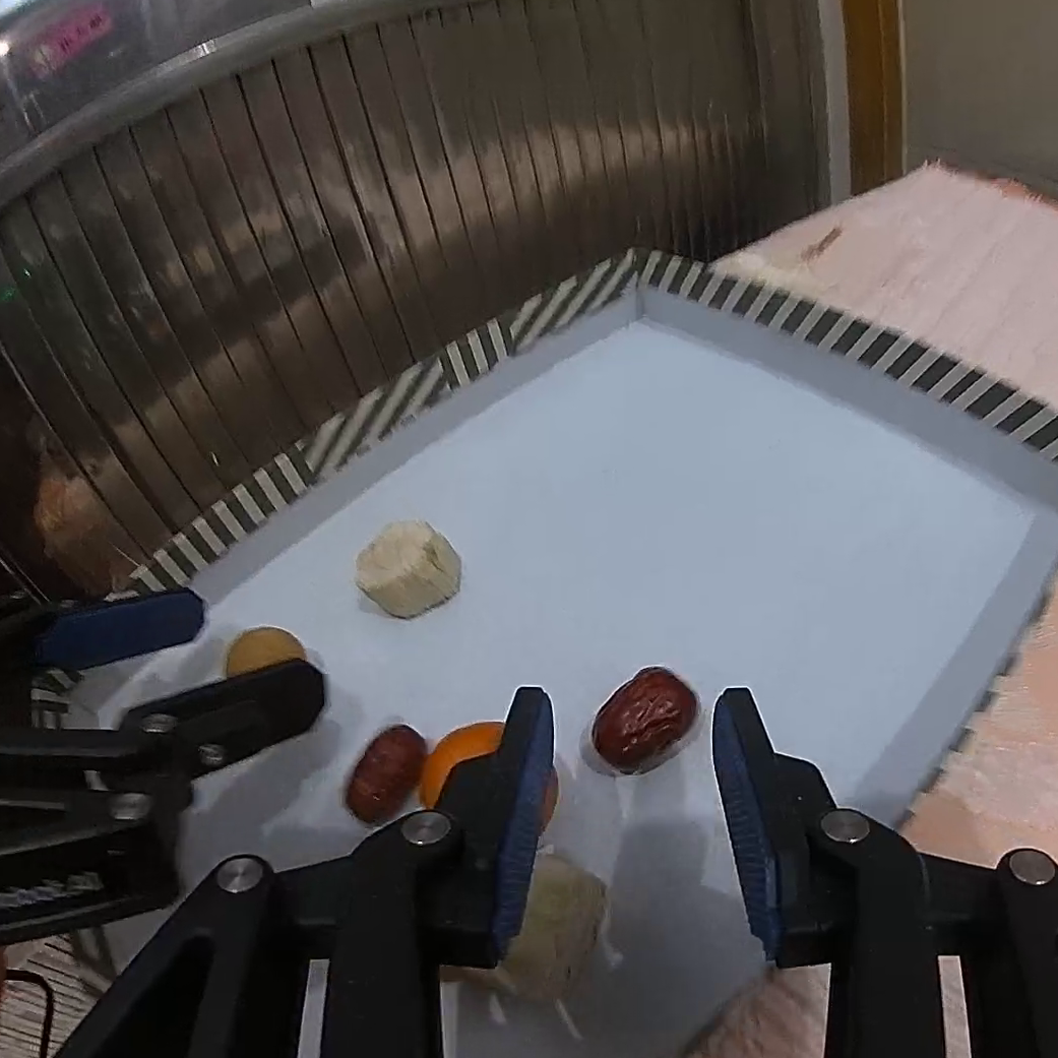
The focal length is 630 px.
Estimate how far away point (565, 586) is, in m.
0.196
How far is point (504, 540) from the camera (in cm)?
21.2
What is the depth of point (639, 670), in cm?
17.2
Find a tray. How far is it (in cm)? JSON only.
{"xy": [687, 468], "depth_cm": 22.2}
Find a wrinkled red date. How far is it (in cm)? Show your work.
Location: (647, 710)
Opposite edges: (600, 755), (685, 684)
Size in the image = √((685 − 600)² + (755 − 684)²) = 111 px
Actual size ≈ 2.7 cm
Distance = focal length × actual size ÷ size in the image = 630 × 2.7 ÷ 111 = 15.3 cm
